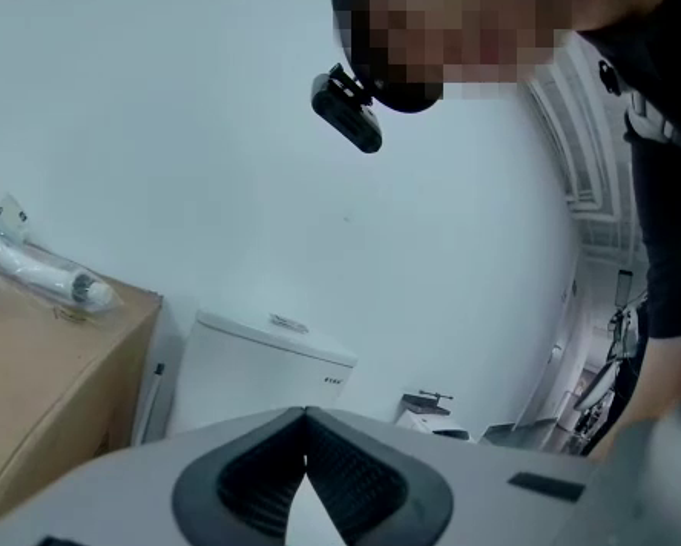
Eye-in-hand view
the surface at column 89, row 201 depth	353 millimeters
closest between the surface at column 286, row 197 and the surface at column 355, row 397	The surface at column 286, row 197
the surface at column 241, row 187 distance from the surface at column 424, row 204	622 millimeters
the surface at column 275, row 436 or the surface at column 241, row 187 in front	The surface at column 275, row 436
